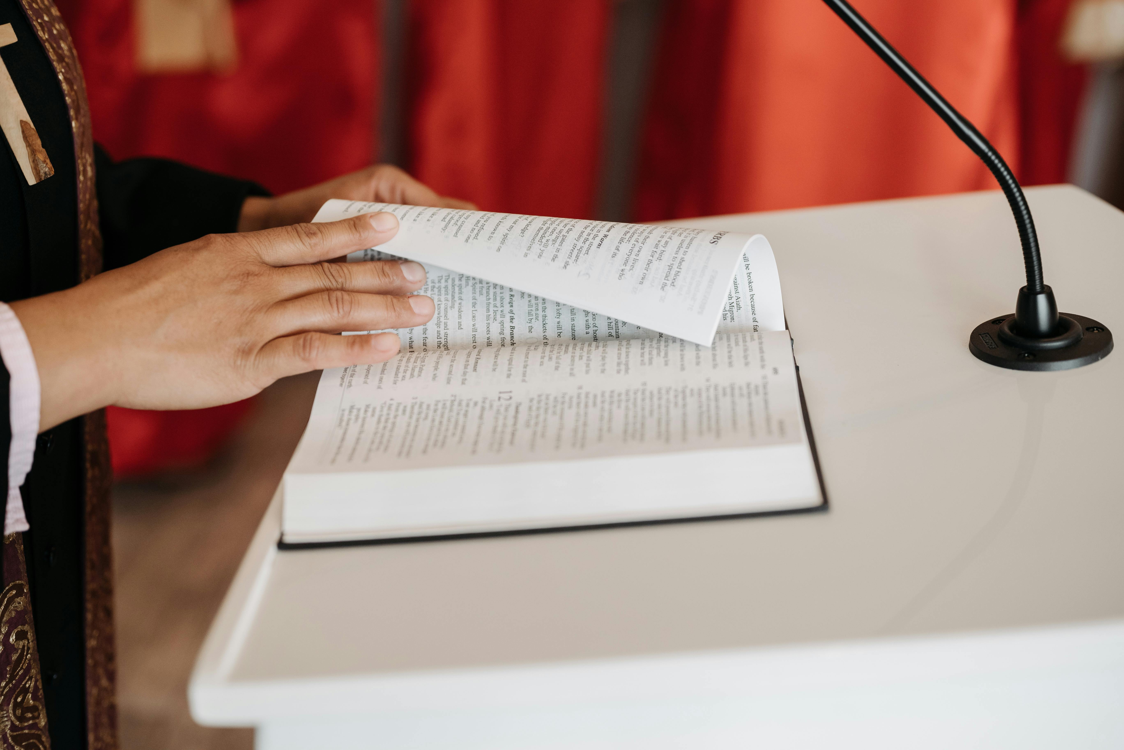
Please, the length of the microphone base plate? Roughly is fine.
Answer: 0.07 meters
Please estimate the real-world length of the turning page at (577,260), taking its longest visible dimension. Roughly is fine.
Answer: 0.19 meters
